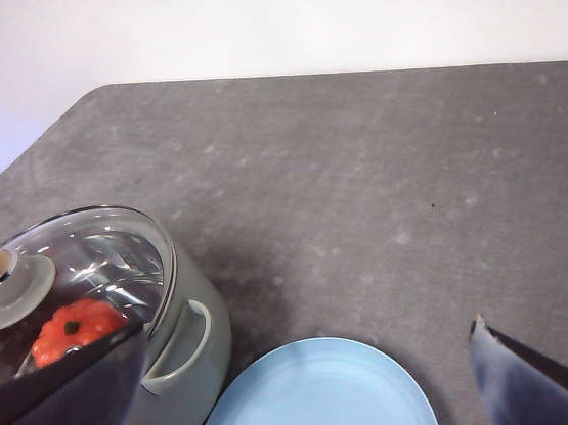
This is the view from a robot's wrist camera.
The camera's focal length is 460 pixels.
<question>Going 40 centimeters along the direction the fingers point: short of the blue plate seen at 330,395 still? Write 1 for yes and 0 for no.</question>
<answer>0</answer>
<question>Shift the hand to face the blue plate seen at 330,395: how much over and up or down?</question>
<answer>Correction is 1.8 centimeters right and 20.4 centimeters down.</answer>
